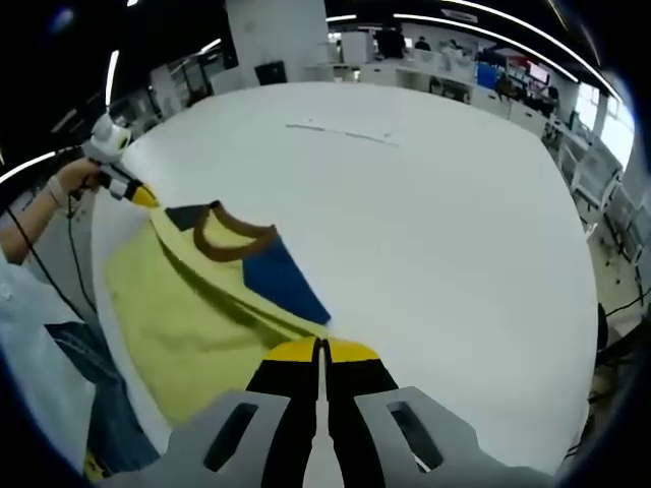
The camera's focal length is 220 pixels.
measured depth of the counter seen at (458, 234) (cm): 20.9
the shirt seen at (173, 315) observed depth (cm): 17.7
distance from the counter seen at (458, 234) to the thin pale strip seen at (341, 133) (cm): 31.0
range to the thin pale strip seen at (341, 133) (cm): 40.0
